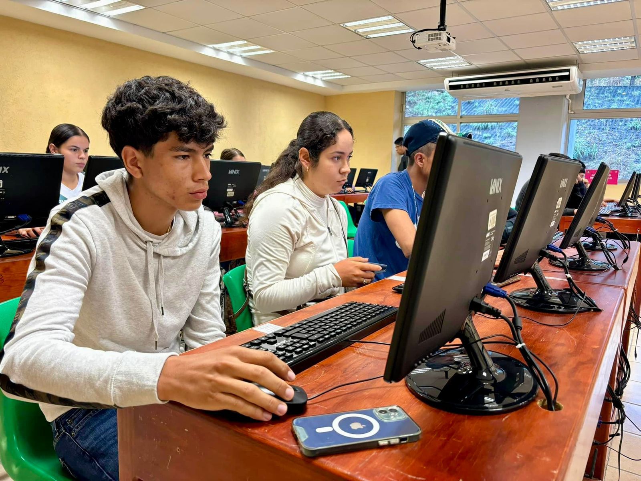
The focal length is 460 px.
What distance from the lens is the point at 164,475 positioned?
70 centimetres

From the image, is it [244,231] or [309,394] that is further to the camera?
[244,231]

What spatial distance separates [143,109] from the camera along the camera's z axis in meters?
0.95

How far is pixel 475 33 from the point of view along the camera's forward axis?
542 centimetres

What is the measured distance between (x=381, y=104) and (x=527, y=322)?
8893 mm

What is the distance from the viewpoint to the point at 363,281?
1.46 meters

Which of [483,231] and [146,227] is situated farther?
[146,227]

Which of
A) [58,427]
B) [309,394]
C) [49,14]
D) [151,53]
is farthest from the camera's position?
[151,53]

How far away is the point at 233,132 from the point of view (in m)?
8.04

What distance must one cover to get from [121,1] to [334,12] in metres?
2.25

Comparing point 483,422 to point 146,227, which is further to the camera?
point 146,227

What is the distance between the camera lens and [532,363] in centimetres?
71

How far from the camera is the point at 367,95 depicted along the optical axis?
9586 millimetres

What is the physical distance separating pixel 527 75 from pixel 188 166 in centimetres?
700

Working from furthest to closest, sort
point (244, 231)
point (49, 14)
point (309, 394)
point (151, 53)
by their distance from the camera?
point (151, 53)
point (49, 14)
point (244, 231)
point (309, 394)

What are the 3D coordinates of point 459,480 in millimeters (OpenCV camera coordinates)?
(154, 265, 510)

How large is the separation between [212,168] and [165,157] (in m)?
1.93

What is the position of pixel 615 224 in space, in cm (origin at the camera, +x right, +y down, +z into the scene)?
(234, -13, 367)

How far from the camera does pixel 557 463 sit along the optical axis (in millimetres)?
542

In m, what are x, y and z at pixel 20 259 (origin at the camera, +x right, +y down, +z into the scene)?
(-1.29, 0.08, 1.99)

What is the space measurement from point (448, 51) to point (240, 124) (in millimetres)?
3718

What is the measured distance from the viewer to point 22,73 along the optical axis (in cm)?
526

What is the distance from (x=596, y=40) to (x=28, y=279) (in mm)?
6567
